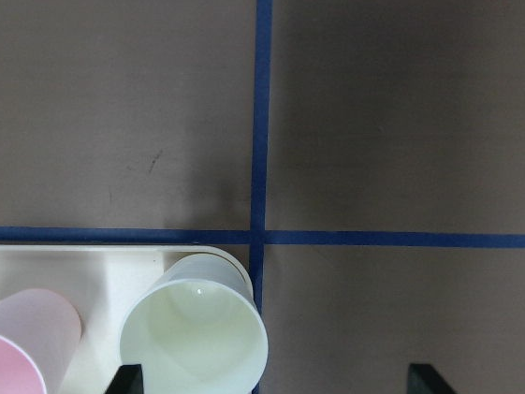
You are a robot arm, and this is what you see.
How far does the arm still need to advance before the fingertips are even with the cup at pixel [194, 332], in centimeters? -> Approximately 14.0 centimeters.
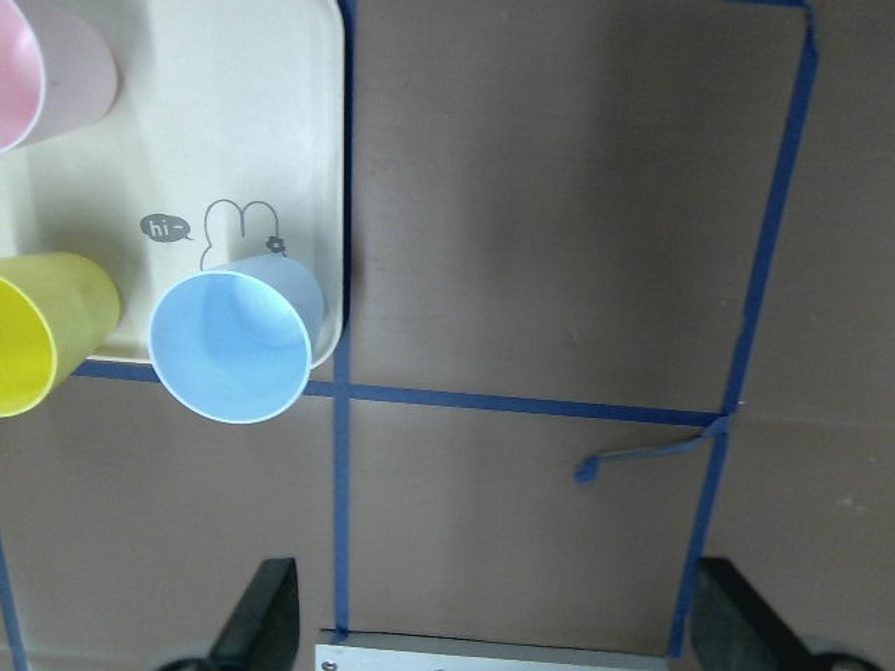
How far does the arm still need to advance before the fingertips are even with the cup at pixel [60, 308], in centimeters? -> Approximately 16.2 centimeters.
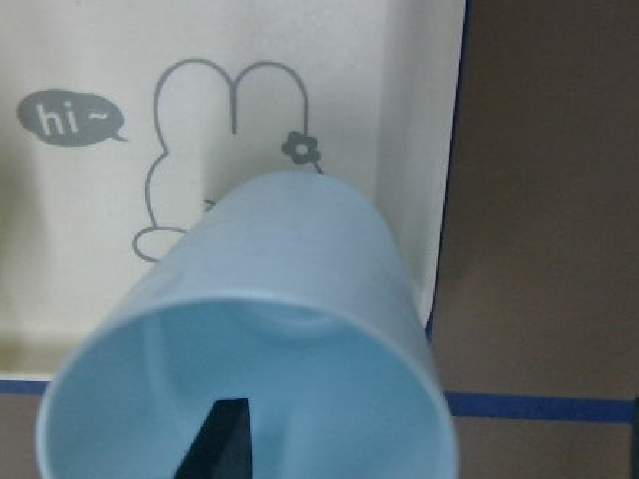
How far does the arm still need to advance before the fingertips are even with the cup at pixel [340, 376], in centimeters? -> Approximately 2.3 centimeters.
